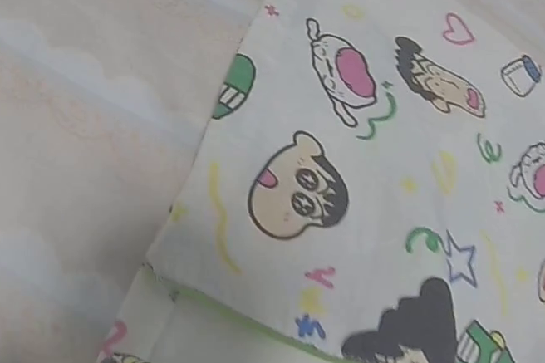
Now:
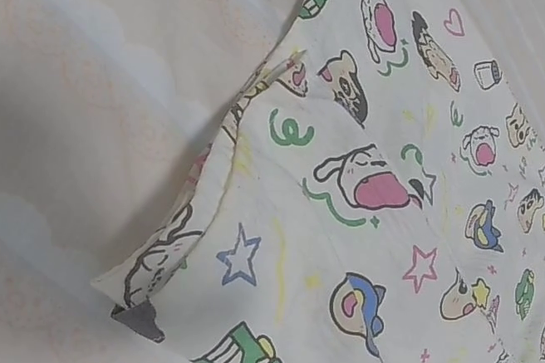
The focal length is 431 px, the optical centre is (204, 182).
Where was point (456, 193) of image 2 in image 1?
[514, 253]
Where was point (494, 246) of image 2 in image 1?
out of view
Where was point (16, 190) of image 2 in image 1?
out of view
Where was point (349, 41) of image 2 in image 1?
[303, 116]
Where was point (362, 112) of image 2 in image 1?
[340, 205]
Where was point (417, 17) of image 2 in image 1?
[403, 42]
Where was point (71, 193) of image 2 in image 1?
out of view
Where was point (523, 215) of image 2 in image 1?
out of view
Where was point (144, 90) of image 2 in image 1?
[25, 280]
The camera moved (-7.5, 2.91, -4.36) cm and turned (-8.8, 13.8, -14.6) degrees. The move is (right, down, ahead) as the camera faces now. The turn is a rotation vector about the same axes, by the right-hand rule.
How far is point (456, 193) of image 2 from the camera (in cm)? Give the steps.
Same point in image 1: (514, 253)
Lens distortion: too large to triangulate
Estimated depth ≈ 27.0 cm
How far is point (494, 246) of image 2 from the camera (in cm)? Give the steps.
Same point in image 1: out of view, so can't triangulate
Estimated depth ≈ 28.6 cm
